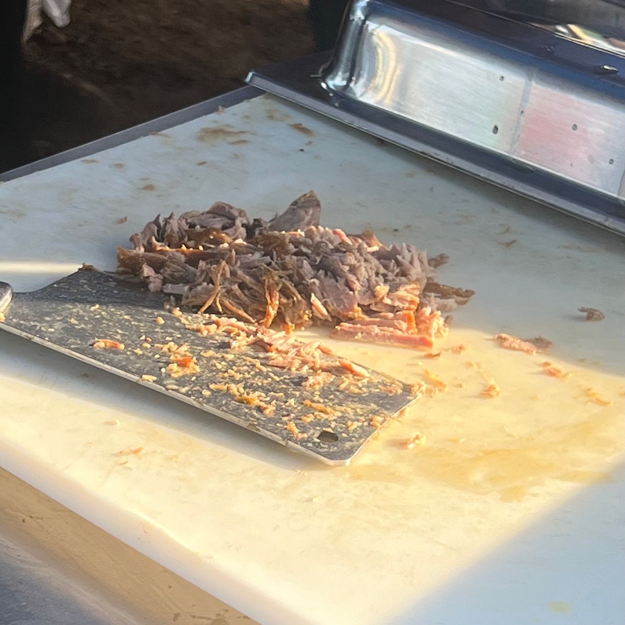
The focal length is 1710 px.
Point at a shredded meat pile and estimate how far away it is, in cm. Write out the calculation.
Location: (294, 273)
Edges: (118, 250), (464, 303)
Apparent size = √((464 - 118)² + (303 - 250)²) = 350 px
Physical size ≈ 17.7 cm
Depth = focal length · physical size / apparent size = 1710 · 17.7 / 350 = 86.5 cm
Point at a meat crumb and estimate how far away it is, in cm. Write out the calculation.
Location: (523, 344)
Edges: (493, 338), (551, 346)
Apparent size = √((551 - 493)² + (346 - 338)²) = 59 px
Physical size ≈ 2.8 cm
Depth = focal length · physical size / apparent size = 1710 · 2.8 / 59 = 81.2 cm
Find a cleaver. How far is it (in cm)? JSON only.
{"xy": [110, 333], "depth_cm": 81.3}
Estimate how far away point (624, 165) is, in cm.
94.6
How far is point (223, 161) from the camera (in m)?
1.018
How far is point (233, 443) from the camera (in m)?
0.759
